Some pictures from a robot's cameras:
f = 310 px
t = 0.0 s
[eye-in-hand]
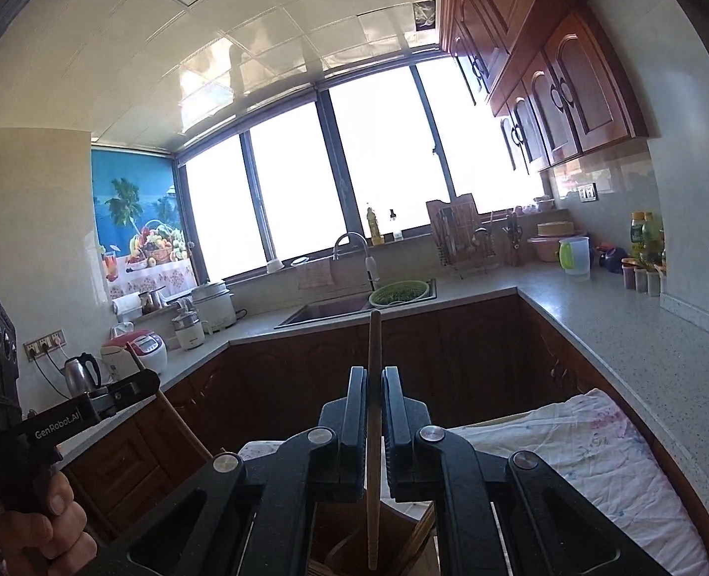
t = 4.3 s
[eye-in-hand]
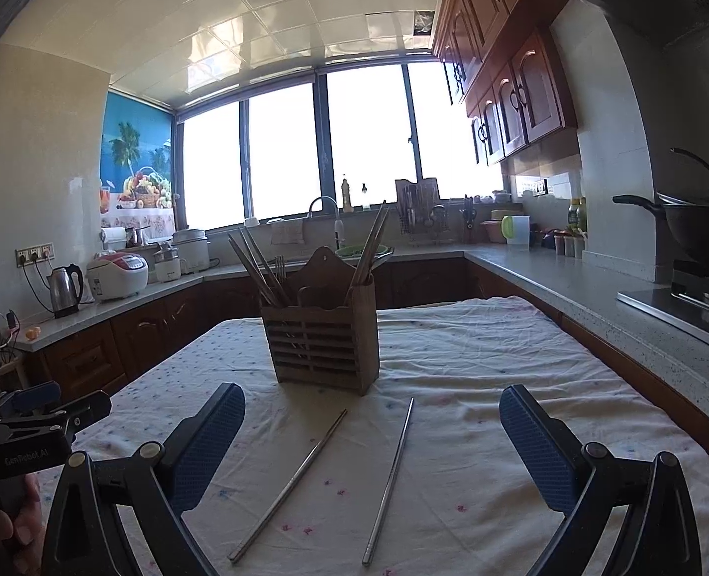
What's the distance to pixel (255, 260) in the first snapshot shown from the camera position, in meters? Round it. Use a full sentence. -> From the lens, pixel (255, 260) in the first snapshot shown is about 2.2 metres away.
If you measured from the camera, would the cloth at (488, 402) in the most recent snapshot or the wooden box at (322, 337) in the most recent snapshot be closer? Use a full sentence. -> Of the cloth at (488, 402) in the most recent snapshot and the wooden box at (322, 337) in the most recent snapshot, the lower depth value goes to the cloth.
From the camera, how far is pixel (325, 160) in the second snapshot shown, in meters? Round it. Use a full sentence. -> From the lens, pixel (325, 160) in the second snapshot shown is about 2.1 metres away.
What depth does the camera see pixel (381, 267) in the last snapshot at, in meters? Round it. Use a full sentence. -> The photo places pixel (381, 267) in the last snapshot at a depth of 1.5 metres.
